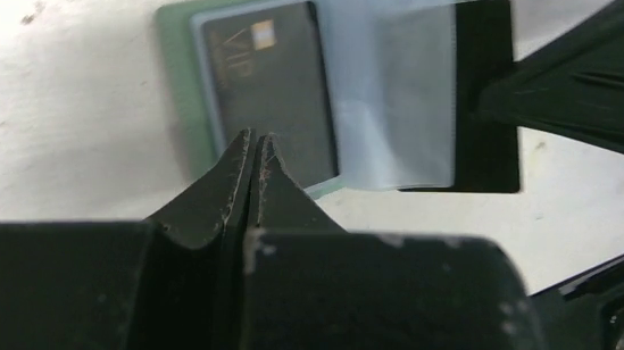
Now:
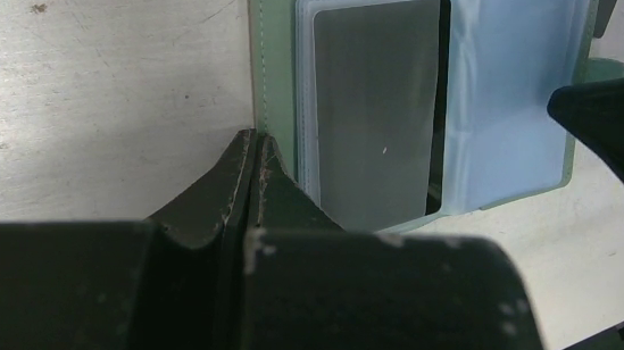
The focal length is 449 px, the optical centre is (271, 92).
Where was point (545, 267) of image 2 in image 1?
[474, 229]
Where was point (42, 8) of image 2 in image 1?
[29, 20]
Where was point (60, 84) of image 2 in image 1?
[45, 75]
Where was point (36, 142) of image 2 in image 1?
[29, 120]
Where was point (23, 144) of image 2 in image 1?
[19, 122]
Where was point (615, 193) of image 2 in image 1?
[532, 162]
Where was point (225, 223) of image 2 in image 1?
on the gripper
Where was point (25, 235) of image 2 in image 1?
on the gripper
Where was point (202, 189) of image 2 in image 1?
on the gripper
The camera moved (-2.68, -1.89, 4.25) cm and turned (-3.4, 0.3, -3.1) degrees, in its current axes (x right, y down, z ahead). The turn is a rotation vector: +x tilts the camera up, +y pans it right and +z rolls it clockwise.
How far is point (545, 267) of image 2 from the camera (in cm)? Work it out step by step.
Same point in image 1: (474, 229)
Lens distortion: small
With the camera's turn undone = (474, 229) rotated by (3.4, -0.3, 3.1) degrees = (461, 211)
Parallax in x = 461 - 545 = -84 px
Pixels from centre = 461 - 271 = 190 px
Depth = (focal length * move right - pixels from centre * move ahead) / parallax = (449 * (-2.68) - 190 * 4.25) / (-84) = (-1203.32 - 807.5) / (-84) = -2010.82 / (-84) = 23.9 cm
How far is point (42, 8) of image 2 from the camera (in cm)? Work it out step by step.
Same point in image 1: (29, 20)
Lens distortion: small
With the camera's turn undone = (29, 20) rotated by (3.4, -0.3, 3.1) degrees = (28, -21)
Parallax in y = -21 - 8 = -29 px
Pixels from centre = -21 - 92 = -113 px
Depth = (focal length * move down - pixels from centre * move ahead) / parallax = (449 * (-1.89) - (-113) * 4.25) / (-29) = (-848.61 - (-480.25)) / (-29) = -368.36 / (-29) = 12.7 cm
